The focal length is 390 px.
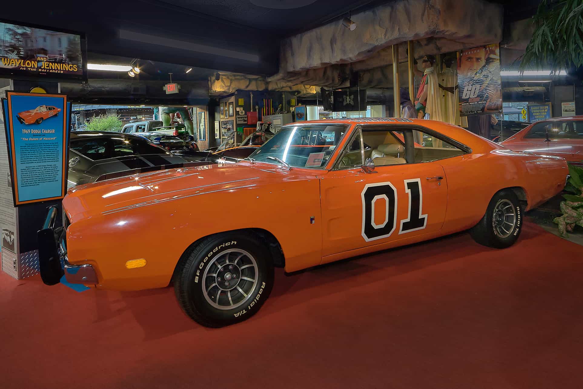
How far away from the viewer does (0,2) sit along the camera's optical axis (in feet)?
17.5

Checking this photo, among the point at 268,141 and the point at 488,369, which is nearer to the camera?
the point at 488,369

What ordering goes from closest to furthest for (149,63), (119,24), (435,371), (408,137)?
(435,371) → (408,137) → (119,24) → (149,63)

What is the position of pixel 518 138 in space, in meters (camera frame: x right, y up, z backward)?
(3.94, 0.97, -6.72)

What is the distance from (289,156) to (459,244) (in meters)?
2.21

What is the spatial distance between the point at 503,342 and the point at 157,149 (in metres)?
5.04

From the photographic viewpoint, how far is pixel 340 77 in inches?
453

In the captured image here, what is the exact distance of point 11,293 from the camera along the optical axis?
3242mm

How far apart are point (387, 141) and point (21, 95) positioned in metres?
3.49

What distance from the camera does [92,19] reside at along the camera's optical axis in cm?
642

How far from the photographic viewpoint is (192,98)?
55.9 feet

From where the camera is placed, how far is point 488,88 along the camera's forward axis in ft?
24.2

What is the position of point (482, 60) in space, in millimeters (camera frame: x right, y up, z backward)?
(3752, 2635, -7602)

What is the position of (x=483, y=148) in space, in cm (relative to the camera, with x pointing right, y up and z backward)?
(187, 45, -377)

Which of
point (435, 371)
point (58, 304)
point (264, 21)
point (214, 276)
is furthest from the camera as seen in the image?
point (264, 21)

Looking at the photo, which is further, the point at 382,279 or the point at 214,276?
the point at 382,279

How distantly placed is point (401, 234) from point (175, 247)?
1837 mm

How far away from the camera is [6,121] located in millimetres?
3326

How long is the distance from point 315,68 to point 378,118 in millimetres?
6971

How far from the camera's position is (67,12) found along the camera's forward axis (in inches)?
239

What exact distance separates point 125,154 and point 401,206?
4.04 meters

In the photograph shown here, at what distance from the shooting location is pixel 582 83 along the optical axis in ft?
20.0
